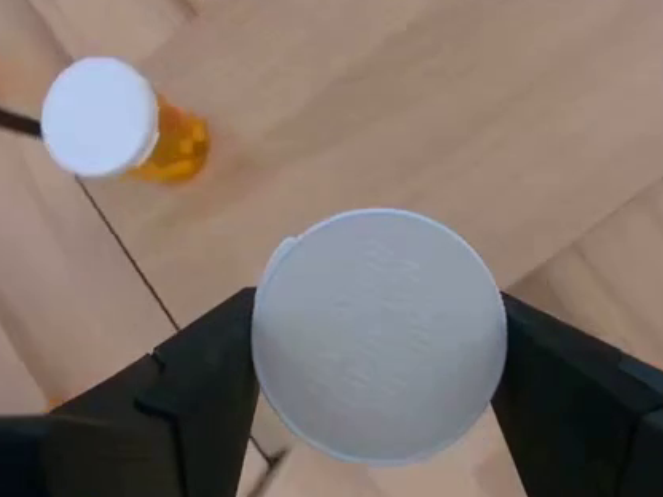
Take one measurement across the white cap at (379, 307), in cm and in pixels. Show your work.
True size ≈ 4.4 cm
Edge pixels: (379, 209), (379, 464)
Size in the image = 464 − 209 = 255 px
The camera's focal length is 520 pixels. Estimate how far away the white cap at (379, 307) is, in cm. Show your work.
Distance from the camera = focal length × true size ÷ size in the image = 520 × 4.4 ÷ 255 = 9.0 cm
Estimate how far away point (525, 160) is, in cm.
23.0
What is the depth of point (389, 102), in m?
0.24
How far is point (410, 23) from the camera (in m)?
0.24
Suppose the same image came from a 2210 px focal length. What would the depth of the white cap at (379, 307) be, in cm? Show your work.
Distance from the camera = focal length × true size ÷ size in the image = 2210 × 4.4 ÷ 255 = 38.1 cm
